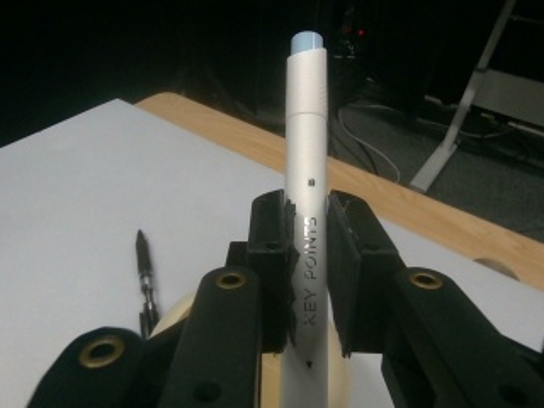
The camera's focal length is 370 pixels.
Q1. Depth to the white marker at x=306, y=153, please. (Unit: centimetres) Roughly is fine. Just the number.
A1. 10

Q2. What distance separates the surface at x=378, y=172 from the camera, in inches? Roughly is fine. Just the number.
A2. 61

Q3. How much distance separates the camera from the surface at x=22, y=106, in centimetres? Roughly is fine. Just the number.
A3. 72

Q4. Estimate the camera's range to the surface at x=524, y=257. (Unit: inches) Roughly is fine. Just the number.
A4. 16

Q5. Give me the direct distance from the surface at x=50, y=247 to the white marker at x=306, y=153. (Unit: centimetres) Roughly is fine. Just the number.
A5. 33

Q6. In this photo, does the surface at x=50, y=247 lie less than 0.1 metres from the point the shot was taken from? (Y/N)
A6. N

